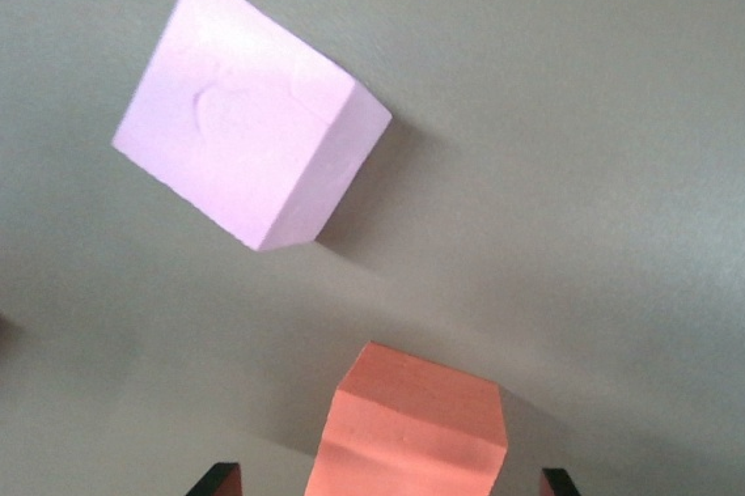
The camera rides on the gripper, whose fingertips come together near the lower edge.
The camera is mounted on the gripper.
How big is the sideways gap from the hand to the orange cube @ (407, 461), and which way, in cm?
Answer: 0.5 cm right.
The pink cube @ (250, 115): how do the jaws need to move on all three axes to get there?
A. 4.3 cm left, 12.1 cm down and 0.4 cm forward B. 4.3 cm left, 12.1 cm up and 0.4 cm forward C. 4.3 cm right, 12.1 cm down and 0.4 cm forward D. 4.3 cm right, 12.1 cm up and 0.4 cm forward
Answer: B. 4.3 cm left, 12.1 cm up and 0.4 cm forward
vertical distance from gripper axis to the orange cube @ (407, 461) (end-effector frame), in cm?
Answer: 0.6 cm up.
